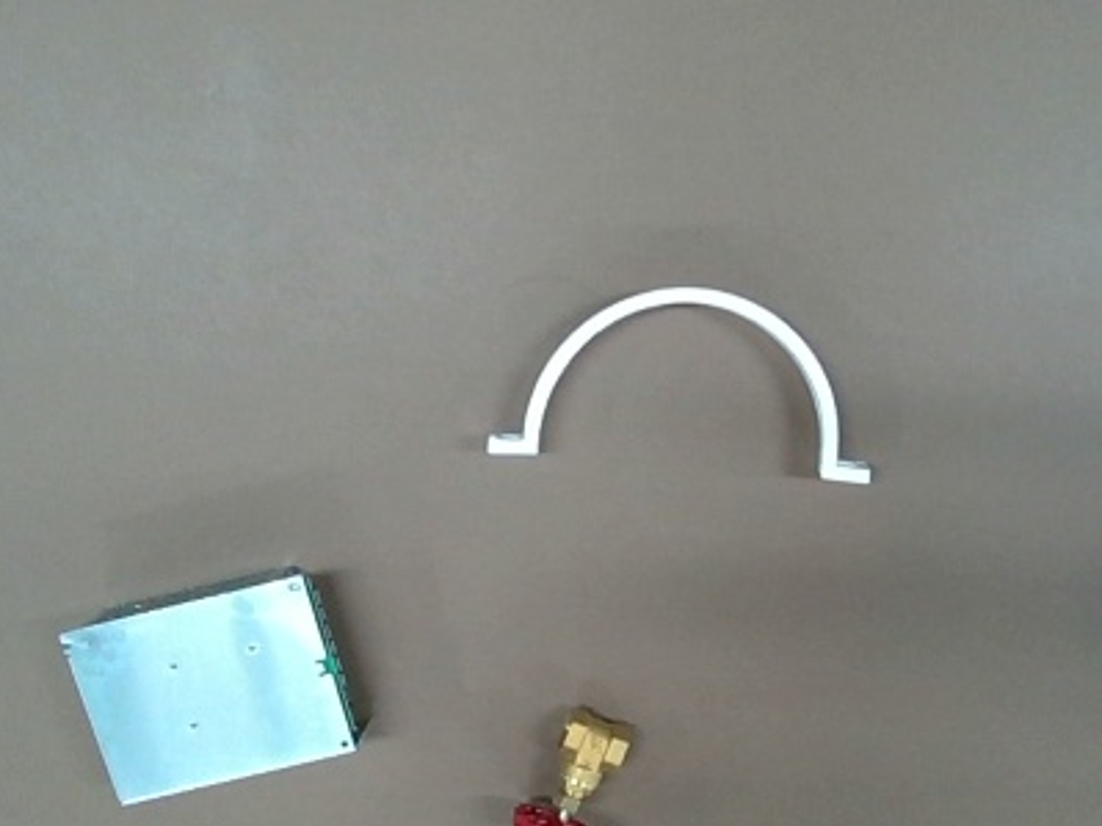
narrower than 10 inches, the grey metal box?
Yes
Camera-to-brass valve range (inches)?
About 22.8 inches
Estimate the distance that separates the curved white plastic clip at (680, 296) and the grey metal box at (216, 683). (in inches)
About 12.1 inches
